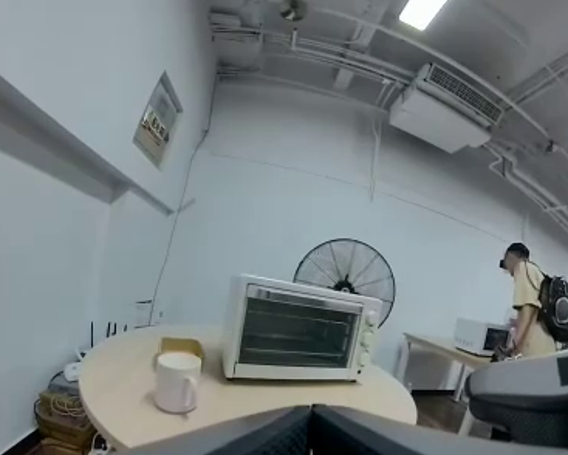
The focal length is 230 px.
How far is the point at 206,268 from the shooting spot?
2004mm

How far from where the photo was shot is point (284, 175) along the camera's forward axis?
7.483ft

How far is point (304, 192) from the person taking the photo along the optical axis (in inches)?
88.79

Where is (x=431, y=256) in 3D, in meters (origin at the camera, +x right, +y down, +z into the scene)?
(1.552, 0.234, 2.202)

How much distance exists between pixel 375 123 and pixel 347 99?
1.283ft

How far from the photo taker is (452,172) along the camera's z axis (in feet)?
8.170

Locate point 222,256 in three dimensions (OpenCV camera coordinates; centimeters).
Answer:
(-54.7, 23.8, 204.1)

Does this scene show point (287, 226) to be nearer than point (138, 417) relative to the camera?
No

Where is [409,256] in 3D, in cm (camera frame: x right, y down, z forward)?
(127.1, 24.2, 218.0)

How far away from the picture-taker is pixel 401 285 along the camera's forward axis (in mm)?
2097

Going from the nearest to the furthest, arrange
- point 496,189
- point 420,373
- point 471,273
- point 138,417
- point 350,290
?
point 138,417, point 350,290, point 420,373, point 471,273, point 496,189

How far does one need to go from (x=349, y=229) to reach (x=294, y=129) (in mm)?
1154

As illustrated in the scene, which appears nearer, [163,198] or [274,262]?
[163,198]

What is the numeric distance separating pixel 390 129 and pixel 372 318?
2.556 metres

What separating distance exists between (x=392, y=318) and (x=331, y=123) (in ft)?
6.902

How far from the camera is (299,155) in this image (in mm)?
2348

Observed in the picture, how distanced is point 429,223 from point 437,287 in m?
0.696

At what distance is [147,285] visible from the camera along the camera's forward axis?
1.726 meters

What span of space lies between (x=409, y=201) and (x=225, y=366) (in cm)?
244.5

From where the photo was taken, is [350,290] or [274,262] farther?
[274,262]

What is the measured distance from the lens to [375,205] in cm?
228.9

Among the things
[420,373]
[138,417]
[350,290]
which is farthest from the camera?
[420,373]

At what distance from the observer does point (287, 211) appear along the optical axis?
86.33 inches
